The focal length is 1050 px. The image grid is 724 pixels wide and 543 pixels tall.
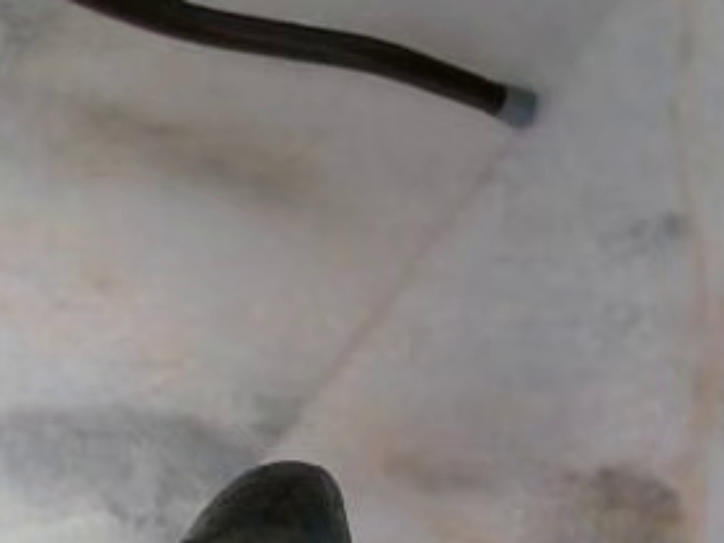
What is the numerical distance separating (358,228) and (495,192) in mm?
91

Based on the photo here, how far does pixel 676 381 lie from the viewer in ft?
2.052

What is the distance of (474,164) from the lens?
0.679 m

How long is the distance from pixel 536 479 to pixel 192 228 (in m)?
0.272

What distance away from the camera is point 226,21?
58.3 cm

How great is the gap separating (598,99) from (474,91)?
88 mm

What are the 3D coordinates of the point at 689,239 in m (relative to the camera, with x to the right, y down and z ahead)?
(0.206, -0.020, 0.645)

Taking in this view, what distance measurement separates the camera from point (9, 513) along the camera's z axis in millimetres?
667

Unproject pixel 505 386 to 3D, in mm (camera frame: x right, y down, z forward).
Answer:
(89, 72, 640)

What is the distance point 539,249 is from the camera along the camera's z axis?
658 mm

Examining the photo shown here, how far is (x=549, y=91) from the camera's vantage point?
68.3 cm

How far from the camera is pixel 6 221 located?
0.719m

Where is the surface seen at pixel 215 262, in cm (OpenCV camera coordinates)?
(-9.1, -0.4, 68.8)

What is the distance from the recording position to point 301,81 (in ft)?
2.326

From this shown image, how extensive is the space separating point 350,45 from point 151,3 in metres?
0.109

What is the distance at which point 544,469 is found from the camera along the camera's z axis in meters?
0.625

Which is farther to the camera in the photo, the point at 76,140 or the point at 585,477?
the point at 76,140

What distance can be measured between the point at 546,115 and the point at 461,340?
157 millimetres

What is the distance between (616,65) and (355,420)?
284 mm
